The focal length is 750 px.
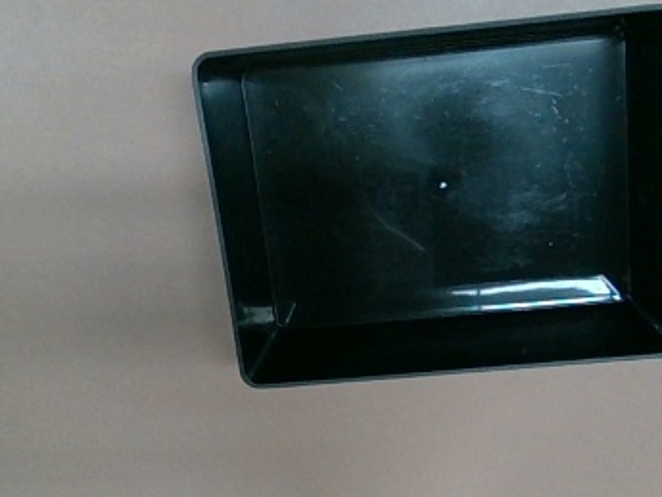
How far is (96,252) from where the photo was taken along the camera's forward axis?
2.139ft

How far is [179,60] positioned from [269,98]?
0.08 meters

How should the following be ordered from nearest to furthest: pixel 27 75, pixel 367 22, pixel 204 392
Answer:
1. pixel 367 22
2. pixel 27 75
3. pixel 204 392

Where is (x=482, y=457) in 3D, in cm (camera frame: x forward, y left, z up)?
(65.4, -13.7, -18.8)

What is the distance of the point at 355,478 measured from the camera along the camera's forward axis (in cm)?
67.4

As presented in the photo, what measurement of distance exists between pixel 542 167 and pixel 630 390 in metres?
0.21

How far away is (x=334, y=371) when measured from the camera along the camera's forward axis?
1.815ft

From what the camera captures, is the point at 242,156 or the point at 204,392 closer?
the point at 242,156

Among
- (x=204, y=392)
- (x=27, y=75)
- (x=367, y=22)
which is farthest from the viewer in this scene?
(x=204, y=392)

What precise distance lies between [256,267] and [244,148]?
0.313 ft

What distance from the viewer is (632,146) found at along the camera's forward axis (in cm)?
56.4

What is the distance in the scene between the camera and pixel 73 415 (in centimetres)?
69.3

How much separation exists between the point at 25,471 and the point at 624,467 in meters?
0.56

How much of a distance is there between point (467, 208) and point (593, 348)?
152mm

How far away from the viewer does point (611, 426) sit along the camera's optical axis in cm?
63.2

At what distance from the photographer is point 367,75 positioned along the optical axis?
58.7 cm

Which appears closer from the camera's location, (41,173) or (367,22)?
(367,22)

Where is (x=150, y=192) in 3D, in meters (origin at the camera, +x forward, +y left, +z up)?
(0.634, 0.149, 0.046)

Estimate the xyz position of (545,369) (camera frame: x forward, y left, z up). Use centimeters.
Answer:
(62.8, -18.6, -10.5)

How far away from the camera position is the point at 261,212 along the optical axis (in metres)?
0.62

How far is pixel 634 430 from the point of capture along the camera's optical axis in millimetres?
630

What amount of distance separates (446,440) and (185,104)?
1.196 feet
